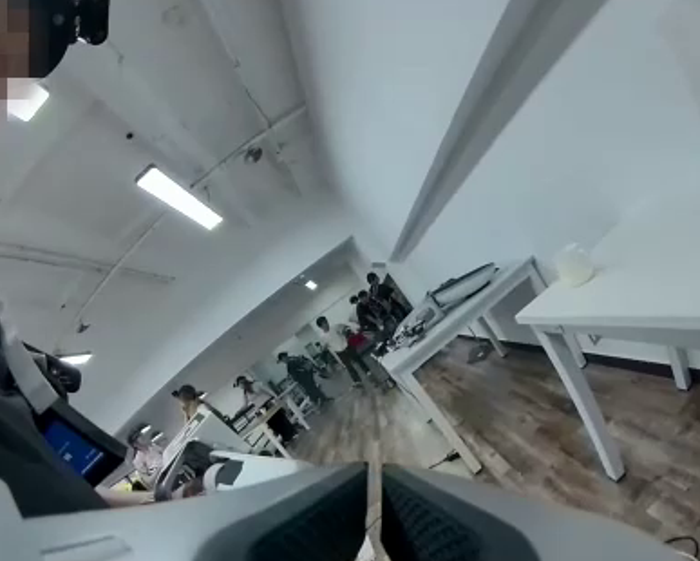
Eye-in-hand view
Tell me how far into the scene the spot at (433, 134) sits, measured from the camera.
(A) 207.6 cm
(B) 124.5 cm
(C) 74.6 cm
(B)
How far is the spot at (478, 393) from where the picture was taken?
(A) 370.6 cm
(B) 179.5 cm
(B)
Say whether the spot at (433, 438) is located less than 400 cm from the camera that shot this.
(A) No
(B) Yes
(B)
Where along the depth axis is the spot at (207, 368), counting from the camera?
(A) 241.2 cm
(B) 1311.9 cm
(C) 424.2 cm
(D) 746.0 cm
(C)
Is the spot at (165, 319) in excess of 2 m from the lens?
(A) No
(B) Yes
(B)
